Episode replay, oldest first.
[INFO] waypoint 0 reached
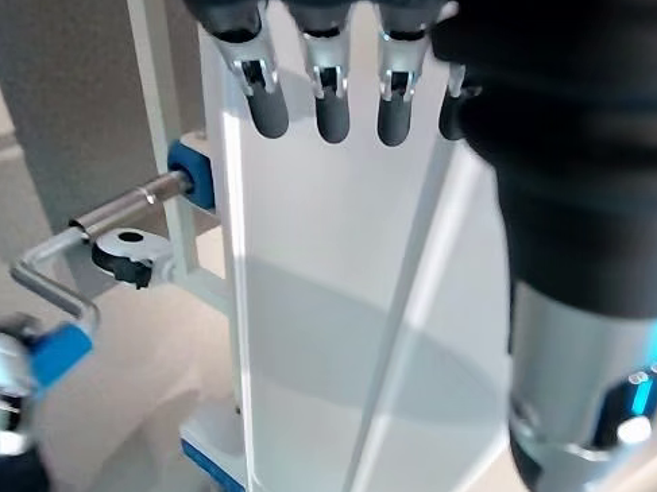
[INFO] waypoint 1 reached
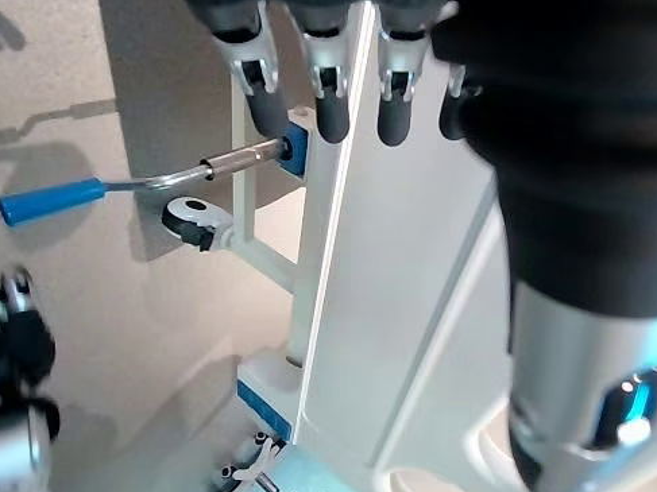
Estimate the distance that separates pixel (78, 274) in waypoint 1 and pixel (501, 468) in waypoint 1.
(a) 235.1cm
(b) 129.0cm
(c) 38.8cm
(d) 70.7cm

(d)

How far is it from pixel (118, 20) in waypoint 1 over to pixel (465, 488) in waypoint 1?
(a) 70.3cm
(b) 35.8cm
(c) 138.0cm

(a)

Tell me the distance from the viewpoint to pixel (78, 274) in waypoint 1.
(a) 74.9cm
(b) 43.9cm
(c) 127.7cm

(a)

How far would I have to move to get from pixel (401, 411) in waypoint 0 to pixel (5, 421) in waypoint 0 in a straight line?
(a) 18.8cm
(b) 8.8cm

(a)

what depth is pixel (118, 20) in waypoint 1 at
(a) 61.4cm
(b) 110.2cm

(a)

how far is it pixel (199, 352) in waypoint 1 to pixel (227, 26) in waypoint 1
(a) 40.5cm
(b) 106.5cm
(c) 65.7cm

(b)

